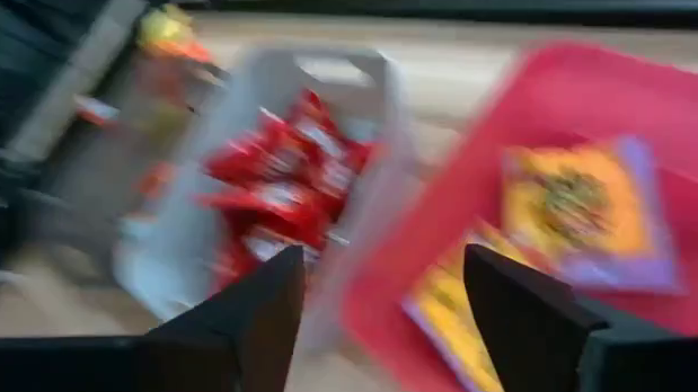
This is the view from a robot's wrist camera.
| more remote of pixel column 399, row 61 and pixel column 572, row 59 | Pixel column 399, row 61 |
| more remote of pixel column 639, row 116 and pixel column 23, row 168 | Pixel column 23, row 168 |
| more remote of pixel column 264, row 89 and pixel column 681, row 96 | Pixel column 264, row 89 |
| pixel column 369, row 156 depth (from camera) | 22.5 cm |
